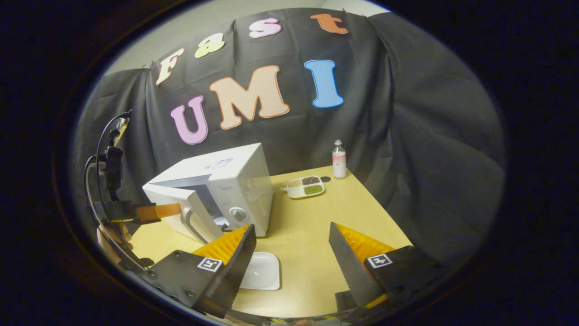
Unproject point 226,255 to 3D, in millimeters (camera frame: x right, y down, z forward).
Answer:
(-46, 73, 79)

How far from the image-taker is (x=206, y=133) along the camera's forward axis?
2.292ft

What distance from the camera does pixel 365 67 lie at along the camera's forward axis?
51.9cm

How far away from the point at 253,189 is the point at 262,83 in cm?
57.1

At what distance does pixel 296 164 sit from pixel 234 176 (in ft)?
1.691

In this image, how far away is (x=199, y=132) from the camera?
0.697 meters

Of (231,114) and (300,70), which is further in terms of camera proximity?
(231,114)

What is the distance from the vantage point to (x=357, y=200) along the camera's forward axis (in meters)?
0.481

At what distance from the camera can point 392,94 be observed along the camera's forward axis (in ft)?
1.857

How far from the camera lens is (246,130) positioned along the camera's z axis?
2.301ft

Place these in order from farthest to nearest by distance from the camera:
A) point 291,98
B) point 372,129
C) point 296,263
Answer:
point 372,129 > point 291,98 > point 296,263

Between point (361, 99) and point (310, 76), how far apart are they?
0.965ft

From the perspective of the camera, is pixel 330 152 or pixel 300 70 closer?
pixel 300 70

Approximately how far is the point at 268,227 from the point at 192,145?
705mm

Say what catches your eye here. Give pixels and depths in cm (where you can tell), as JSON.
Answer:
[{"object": "desk", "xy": [312, 213], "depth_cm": 48.1}, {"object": "microwave", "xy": [226, 180], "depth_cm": 30.7}, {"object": "door", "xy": [190, 213]}, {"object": "white plate", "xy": [261, 270], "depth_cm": 28.2}, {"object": "small tray", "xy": [304, 187], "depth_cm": 63.2}, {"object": "small bottle", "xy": [339, 159], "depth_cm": 60.2}]

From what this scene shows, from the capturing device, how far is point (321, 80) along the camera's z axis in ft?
1.916

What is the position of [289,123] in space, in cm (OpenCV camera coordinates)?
(-0.4, -24.5, 69.0)

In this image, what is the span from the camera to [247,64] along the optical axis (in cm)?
53.4
